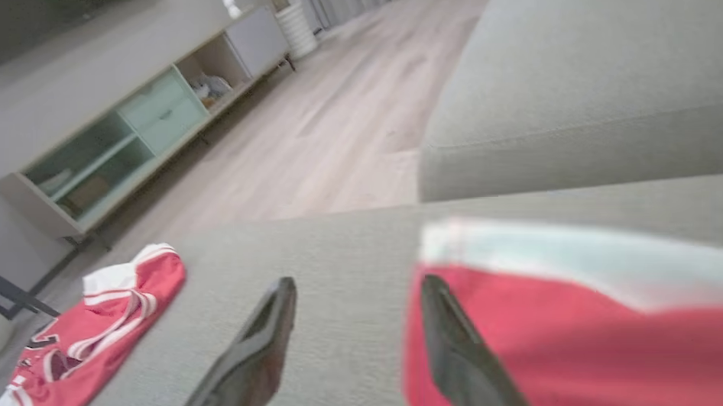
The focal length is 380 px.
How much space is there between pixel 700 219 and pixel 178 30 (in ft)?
9.89

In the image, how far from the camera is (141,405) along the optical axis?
28.5 cm

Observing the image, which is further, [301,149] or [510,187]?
[301,149]

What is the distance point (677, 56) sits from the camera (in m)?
0.40

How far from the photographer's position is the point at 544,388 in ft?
0.56

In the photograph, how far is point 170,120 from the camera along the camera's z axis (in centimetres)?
212.4

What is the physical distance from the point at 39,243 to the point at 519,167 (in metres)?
2.28

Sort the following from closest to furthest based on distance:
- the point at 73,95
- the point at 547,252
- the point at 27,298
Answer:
the point at 547,252
the point at 27,298
the point at 73,95

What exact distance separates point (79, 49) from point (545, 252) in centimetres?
261.8

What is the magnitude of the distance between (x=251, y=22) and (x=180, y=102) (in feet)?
2.87

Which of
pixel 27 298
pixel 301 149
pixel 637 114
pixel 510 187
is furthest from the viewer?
pixel 301 149

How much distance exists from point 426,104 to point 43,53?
1951 millimetres

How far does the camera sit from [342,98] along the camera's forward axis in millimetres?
2026

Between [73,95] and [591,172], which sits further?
[73,95]

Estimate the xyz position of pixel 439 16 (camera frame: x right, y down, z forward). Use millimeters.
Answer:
(468, -1120, 2453)

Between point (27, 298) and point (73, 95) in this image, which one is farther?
point (73, 95)

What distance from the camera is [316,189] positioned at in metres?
1.34

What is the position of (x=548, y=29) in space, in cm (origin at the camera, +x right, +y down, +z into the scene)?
(26.7, -24.7, 57.6)

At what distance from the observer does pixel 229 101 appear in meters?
2.52

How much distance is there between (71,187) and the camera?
5.769ft

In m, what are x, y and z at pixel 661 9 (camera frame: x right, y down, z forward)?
(0.358, -0.231, 0.477)

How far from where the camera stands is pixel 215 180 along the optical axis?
189.4 cm

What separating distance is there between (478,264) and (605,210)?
0.309 feet
